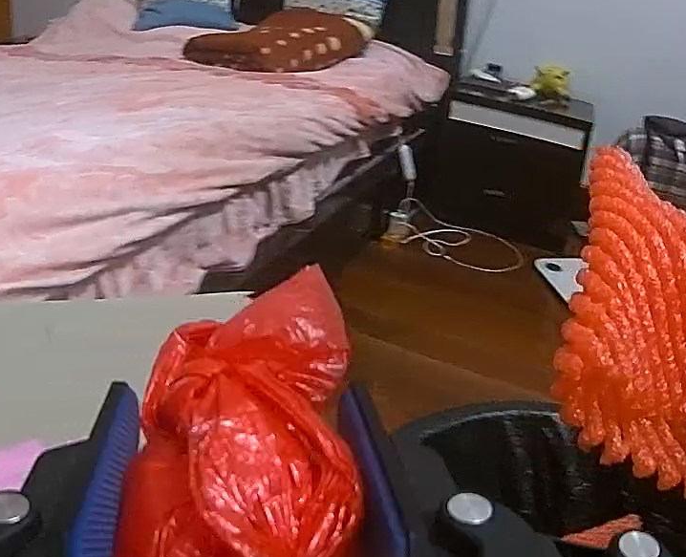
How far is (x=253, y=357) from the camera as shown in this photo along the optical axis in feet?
0.38

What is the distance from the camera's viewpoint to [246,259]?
3.700 ft

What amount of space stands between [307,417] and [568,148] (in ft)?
6.12

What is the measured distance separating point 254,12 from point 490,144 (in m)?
1.14

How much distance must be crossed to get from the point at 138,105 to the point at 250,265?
43.0 cm

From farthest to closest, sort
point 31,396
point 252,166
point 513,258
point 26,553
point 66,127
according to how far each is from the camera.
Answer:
point 513,258
point 252,166
point 66,127
point 31,396
point 26,553

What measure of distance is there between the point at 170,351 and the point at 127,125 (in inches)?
39.59

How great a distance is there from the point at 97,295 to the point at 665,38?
205.8 cm

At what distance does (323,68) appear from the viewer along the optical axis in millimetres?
1708

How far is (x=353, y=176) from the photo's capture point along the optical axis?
62.22 inches

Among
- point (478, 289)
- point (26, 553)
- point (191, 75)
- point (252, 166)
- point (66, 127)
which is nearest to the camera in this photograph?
point (26, 553)

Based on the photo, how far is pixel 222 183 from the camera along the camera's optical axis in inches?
40.85

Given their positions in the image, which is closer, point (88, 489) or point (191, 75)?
point (88, 489)

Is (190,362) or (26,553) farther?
(190,362)

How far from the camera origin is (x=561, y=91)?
1.95m

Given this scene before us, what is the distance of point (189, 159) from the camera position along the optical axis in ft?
3.23

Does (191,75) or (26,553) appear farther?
(191,75)

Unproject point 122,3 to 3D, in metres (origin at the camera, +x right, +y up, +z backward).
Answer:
(-0.963, 1.260, -2.328)

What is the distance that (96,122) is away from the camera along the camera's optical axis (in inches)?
39.50

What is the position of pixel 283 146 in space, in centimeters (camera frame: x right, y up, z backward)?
(-12.2, 27.6, -121.0)

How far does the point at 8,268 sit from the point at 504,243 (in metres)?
1.63

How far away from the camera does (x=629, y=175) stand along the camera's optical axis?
0.21m

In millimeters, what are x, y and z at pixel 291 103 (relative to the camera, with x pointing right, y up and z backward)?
(-112, 405, -1321)
